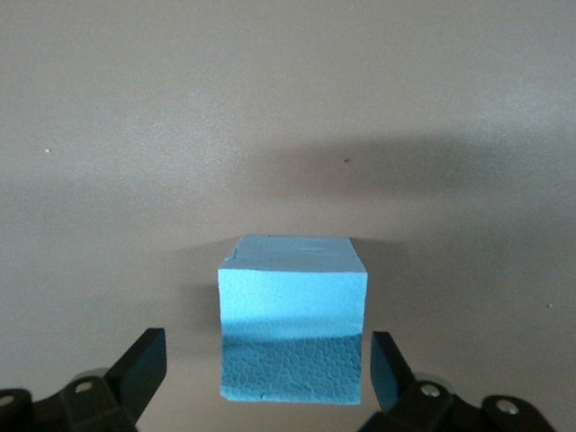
Operator: how should u move the fingers to reach the blue block (side, height, depth)
[cm] Digits only. Positive means left and down and forward.
Robot: [-1.1, -3.8, -2.9]
